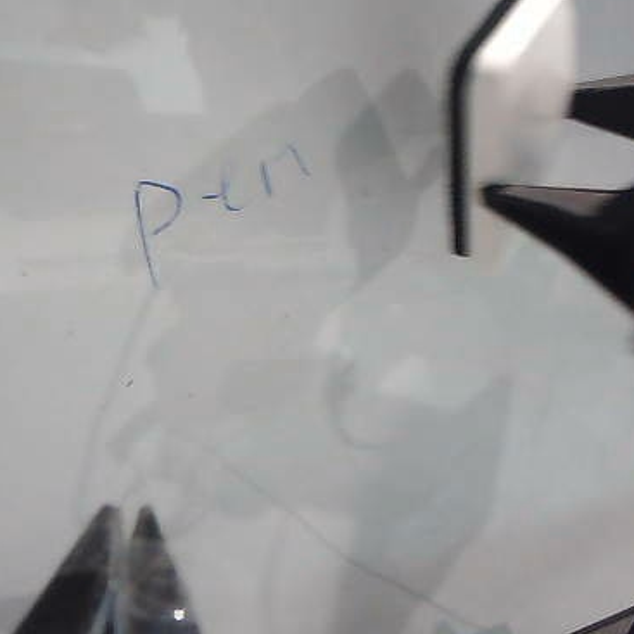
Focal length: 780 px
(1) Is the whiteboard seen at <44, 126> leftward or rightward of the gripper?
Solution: Left
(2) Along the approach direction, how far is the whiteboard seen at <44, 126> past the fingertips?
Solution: 233 millimeters
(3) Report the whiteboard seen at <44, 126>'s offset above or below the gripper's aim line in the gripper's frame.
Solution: Down: 41 millimeters
